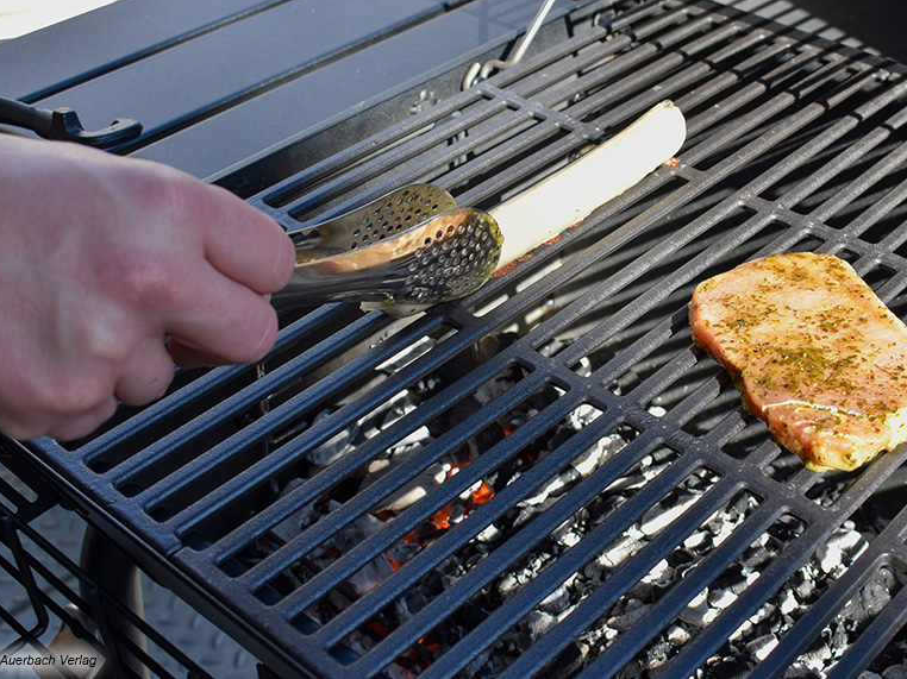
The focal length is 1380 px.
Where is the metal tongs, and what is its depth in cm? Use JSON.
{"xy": [395, 253], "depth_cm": 66.7}
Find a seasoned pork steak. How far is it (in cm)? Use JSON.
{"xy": [815, 357], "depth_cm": 71.8}
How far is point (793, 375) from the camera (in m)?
0.704
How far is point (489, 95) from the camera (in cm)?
89.6
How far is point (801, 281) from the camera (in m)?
0.753
